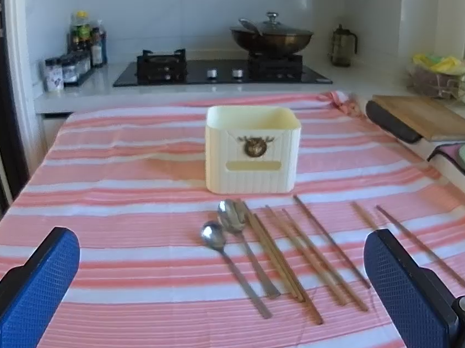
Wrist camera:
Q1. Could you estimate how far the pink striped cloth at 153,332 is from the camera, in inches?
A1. It's about 12.7 in away.

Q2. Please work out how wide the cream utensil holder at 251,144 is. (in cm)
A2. I'd say 15.6 cm.

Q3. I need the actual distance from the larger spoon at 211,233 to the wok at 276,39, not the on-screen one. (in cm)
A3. About 85.8 cm apart.

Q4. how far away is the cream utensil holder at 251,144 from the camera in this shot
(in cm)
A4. About 55.9 cm from the camera.

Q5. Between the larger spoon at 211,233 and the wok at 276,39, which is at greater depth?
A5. It would be the wok.

